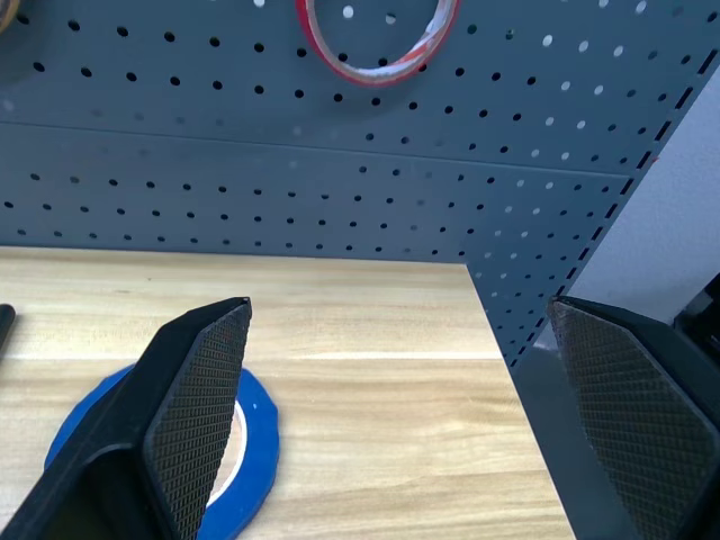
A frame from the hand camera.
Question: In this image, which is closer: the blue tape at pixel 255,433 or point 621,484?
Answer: Point 621,484.

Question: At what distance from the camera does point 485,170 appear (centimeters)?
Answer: Around 34.4 cm.

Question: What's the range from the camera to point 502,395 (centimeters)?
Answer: Around 28.7 cm.

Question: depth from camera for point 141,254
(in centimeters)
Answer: Around 34.2 cm.

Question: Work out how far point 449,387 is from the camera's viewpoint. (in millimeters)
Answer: Around 286 mm.

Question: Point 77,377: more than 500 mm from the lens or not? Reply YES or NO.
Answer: NO.

